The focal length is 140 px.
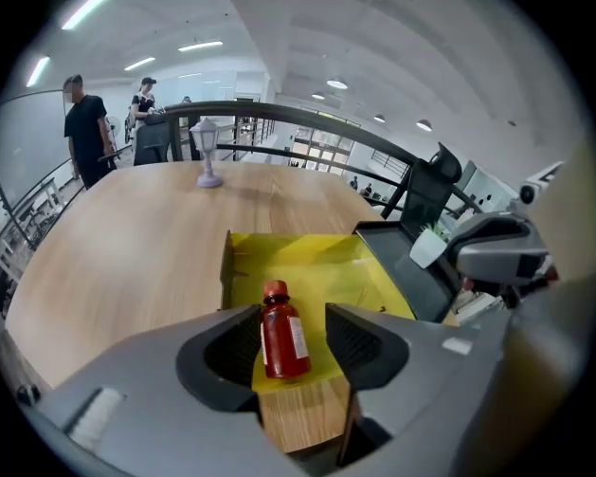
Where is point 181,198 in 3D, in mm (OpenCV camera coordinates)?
(-316, -108, 317)

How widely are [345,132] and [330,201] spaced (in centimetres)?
51.8

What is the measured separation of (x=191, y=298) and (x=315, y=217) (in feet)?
1.051

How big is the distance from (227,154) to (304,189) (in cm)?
177.7

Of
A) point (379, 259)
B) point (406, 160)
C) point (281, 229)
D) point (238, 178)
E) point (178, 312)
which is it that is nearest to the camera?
point (178, 312)

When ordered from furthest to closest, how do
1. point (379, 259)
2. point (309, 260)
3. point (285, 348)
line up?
point (309, 260) → point (379, 259) → point (285, 348)

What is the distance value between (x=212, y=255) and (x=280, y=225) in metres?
0.159

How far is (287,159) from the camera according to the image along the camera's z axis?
7968 millimetres

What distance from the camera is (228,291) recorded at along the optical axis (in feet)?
0.572

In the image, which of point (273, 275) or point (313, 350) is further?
point (273, 275)

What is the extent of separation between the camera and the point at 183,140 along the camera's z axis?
66.8 centimetres

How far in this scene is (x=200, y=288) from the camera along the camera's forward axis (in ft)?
0.593

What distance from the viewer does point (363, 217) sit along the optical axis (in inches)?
17.36

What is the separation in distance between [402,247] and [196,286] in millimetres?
377

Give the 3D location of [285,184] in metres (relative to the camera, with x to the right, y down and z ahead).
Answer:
(-0.044, -0.194, 0.492)

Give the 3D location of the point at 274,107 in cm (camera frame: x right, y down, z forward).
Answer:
(-11.8, -65.4, 55.9)

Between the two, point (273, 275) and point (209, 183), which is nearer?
point (273, 275)

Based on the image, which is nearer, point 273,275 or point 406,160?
point 273,275

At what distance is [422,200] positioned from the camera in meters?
0.695

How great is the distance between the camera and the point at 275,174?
21.25 inches

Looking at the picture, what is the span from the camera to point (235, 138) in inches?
64.59

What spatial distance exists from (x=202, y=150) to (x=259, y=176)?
8.74 inches

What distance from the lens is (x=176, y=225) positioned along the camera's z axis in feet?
0.827
